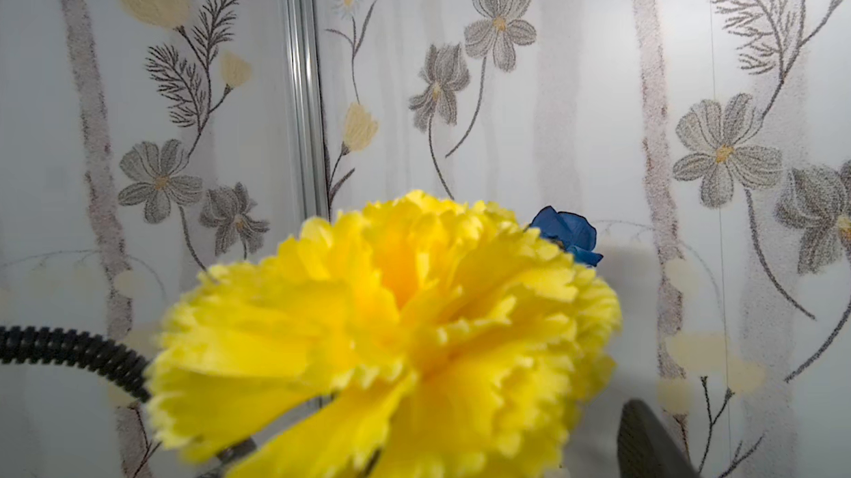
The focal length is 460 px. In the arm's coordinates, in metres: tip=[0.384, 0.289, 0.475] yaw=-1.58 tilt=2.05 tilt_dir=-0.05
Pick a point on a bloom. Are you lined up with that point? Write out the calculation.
Bloom: at (392, 376)
Spot straight below the gripper: (492, 435)
Error right in the image: about -0.014 m
Error up in the image: about -0.024 m, after correcting for the viewing angle (in raw pixels, the point is above the landing spot)
Image right, in the arm's axes = (cos(yaw), sin(yaw)) = (cos(-1.58), sin(-1.58)) = (-0.009, -1.000)
Image up, in the arm's axes = (-sin(yaw), cos(yaw)) = (1.000, -0.009)
Move = error right * image right + error up * image up = -0.014 * (-0.009, -1.000) + (-0.024) * (1.000, -0.009) = (-0.024, 0.014) m
Goal = tip + move = (0.384, 0.289) + (-0.024, 0.014) = (0.360, 0.303) m
Length of the move = sqrt((-0.024)^2 + 0.014^2) = 0.028 m
Lined up (within 0.02 m)? 0.028 >= 0.02, so no
